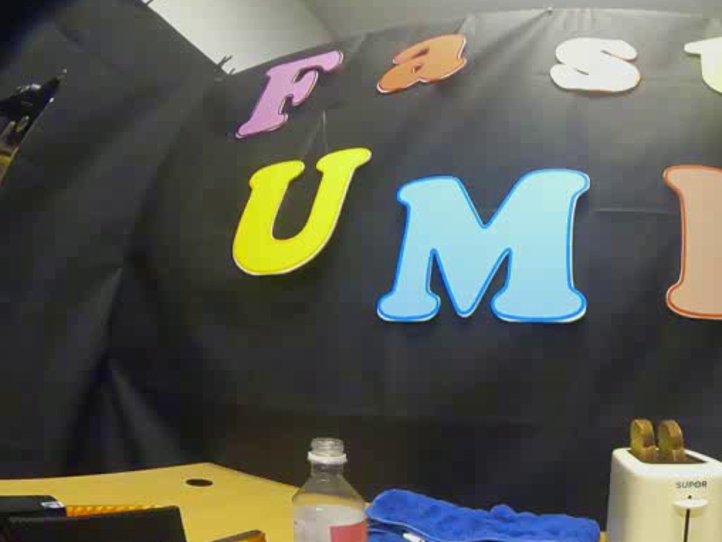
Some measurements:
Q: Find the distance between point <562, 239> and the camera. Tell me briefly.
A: Point <562, 239> sits about 68.3 cm away.
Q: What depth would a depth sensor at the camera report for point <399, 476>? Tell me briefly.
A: Estimated at 69.7 cm.
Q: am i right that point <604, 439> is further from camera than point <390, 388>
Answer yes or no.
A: no
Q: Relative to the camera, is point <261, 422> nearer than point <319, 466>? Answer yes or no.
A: no
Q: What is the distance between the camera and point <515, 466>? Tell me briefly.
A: I'd estimate 60.8 cm.
